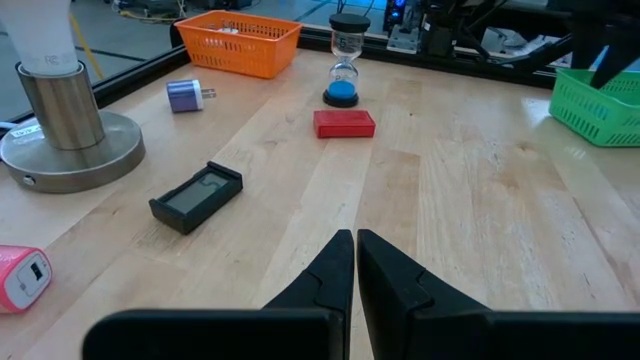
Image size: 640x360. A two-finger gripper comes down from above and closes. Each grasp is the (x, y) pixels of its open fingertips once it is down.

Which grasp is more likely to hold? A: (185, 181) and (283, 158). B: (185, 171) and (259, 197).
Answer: B

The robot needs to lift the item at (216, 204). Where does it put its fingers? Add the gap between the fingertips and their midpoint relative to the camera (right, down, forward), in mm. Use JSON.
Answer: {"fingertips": [[138, 217], [253, 184]], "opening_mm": 86, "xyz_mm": [-94, 12, 249]}

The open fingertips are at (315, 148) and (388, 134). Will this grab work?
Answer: No

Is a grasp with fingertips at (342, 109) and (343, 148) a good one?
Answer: No

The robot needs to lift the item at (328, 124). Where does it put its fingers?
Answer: [[303, 121], [382, 133]]

